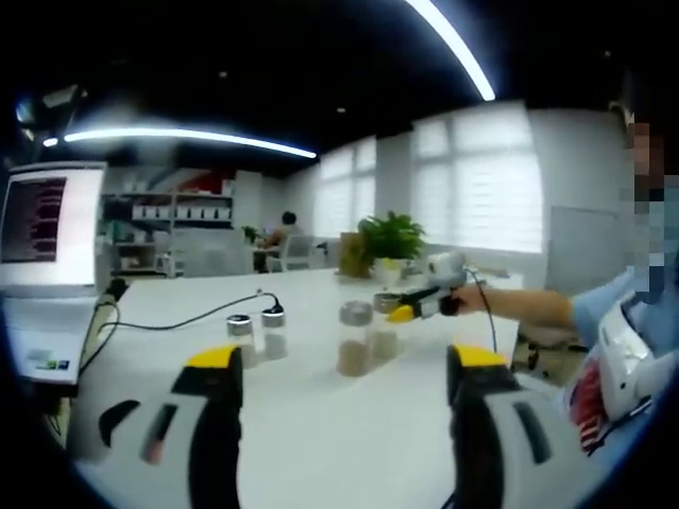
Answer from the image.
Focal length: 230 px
The estimated depth of the potted plant @ (390, 242) from the camera is 107 cm.
The spot at pixel (499, 231) has a depth from the camera of 197 cm.
The distance from the camera to the spot at pixel (241, 150) is 437 cm.
The vector from the spot at pixel (438, 230) to the potted plant @ (390, 242) has a length of 177 cm.
The z-distance from the camera to the spot at pixel (491, 220) is 204 cm.
The 3D distance between the spot at pixel (193, 202) and the spot at pixel (499, 231) comes to 548 cm.
From where the picture was taken, the spot at pixel (160, 312) is about 46 cm away.
